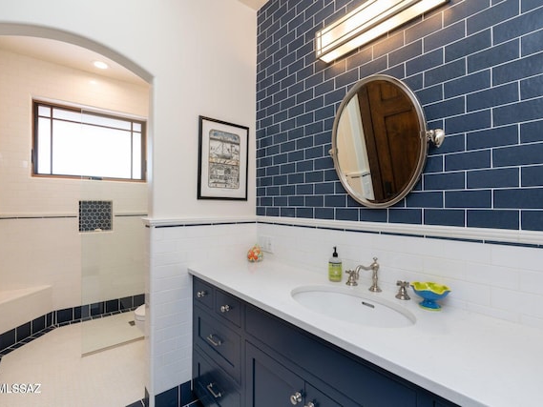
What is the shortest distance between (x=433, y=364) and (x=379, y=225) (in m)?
0.75

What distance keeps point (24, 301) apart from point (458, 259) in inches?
132

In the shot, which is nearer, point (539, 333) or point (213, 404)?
point (539, 333)

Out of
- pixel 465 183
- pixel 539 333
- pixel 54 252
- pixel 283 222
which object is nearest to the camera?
pixel 539 333

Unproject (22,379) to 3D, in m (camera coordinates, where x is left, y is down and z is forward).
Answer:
(1.80, 1.27, 1.85)

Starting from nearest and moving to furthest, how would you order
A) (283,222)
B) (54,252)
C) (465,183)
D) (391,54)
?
(465,183)
(391,54)
(283,222)
(54,252)

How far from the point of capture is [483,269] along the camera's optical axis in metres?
1.06

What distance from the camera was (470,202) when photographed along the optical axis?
1096 millimetres

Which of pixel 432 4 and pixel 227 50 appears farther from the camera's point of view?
pixel 227 50

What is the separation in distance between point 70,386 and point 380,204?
2.40 meters

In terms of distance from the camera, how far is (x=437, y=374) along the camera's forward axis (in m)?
0.67

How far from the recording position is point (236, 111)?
2.06 metres

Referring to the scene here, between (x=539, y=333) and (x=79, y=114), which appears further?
(x=79, y=114)

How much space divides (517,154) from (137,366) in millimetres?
2699

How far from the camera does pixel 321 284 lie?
4.71ft

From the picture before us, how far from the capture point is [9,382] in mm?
1818

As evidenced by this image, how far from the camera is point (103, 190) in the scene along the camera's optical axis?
102 inches

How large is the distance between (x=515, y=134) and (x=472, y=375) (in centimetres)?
85

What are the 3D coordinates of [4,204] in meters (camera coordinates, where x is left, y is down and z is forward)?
(2.53, 0.01, 2.43)

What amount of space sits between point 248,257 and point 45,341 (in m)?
2.12

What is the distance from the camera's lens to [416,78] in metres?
1.27

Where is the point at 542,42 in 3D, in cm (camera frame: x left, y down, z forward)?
(-94, -56, 95)

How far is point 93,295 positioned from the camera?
258cm
